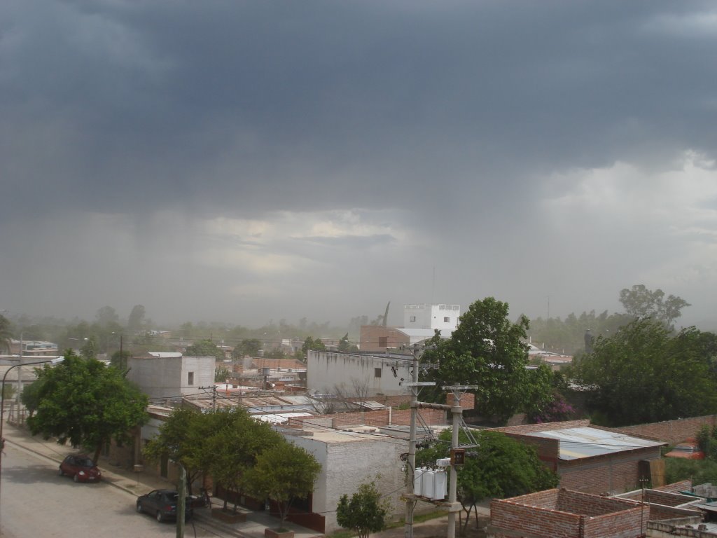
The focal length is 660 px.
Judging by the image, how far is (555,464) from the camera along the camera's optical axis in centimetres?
3098

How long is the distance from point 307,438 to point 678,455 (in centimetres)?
2616

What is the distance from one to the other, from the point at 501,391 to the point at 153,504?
894 inches

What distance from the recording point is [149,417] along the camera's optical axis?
1593 inches

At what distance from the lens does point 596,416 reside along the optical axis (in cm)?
5544

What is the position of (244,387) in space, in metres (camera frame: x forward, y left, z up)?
(67.00, 11.57, -11.92)

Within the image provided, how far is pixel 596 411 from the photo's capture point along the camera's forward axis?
56062mm

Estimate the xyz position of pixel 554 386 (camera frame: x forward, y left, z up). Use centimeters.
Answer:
(5709, -1691, -1010)

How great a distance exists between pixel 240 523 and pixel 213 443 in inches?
153

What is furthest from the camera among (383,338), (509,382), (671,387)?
(383,338)

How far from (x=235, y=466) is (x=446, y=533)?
31.4 feet

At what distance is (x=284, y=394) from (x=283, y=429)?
2185cm

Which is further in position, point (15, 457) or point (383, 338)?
point (383, 338)

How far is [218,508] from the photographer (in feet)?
106

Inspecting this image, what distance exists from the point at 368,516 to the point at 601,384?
122ft

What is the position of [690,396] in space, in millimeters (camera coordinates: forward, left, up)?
(53188, -26654, -10251)

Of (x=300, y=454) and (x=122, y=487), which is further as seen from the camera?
(x=122, y=487)

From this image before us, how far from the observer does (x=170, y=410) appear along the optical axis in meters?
44.4

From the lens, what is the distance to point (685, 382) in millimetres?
54062

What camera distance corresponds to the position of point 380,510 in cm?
2575

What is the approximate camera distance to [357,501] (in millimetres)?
25188

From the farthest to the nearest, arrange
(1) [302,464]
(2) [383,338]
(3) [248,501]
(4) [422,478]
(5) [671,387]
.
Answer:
(2) [383,338] > (5) [671,387] > (3) [248,501] > (1) [302,464] > (4) [422,478]
